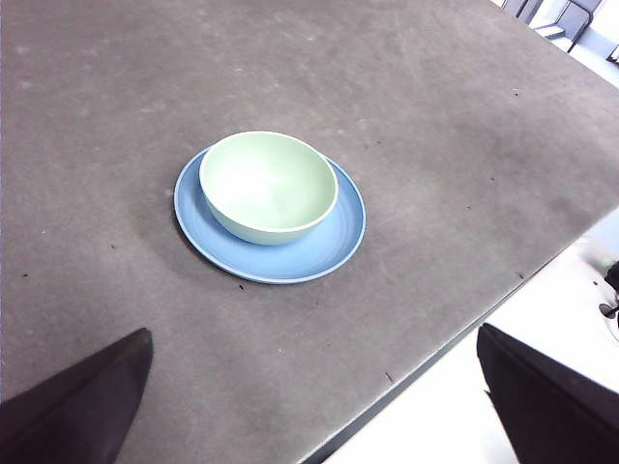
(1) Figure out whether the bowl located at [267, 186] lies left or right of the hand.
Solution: Left
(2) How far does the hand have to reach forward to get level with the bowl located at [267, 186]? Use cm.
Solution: ~38.1 cm
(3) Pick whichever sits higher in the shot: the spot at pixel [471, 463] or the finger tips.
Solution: The finger tips
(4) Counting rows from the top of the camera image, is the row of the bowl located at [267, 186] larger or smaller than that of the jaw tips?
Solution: Smaller
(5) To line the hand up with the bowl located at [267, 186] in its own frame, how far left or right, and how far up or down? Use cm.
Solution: Left 5.7 cm, down 5.4 cm
